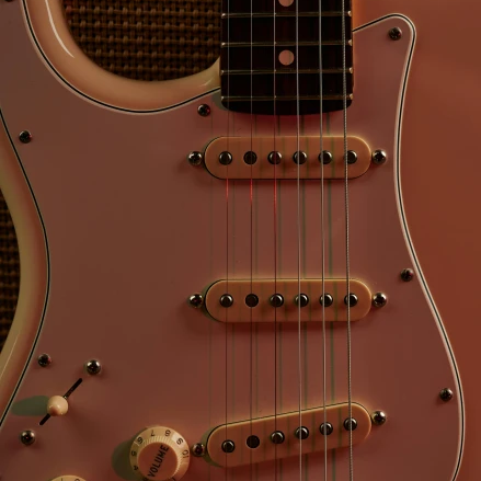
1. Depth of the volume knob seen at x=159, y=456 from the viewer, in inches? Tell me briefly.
It's about 15.4 inches away.
